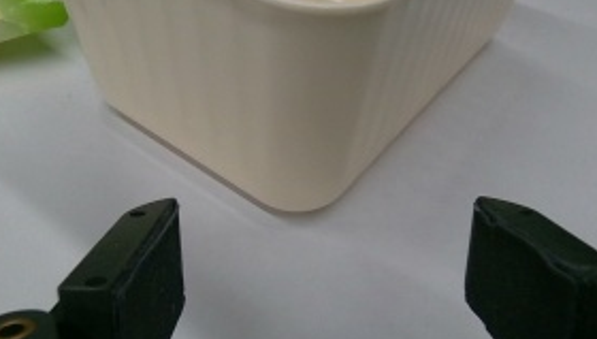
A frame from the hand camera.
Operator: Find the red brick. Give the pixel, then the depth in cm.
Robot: I can't spot any red brick.
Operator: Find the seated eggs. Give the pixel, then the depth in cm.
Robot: I don't see the seated eggs anywhere in the frame.
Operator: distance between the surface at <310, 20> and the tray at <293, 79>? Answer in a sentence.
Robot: A straight line from the surface at <310, 20> to the tray at <293, 79> would be 2.0 centimeters long.
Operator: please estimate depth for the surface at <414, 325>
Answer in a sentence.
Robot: Seen from the camera, the surface at <414, 325> lies at a depth of 16.3 centimeters.
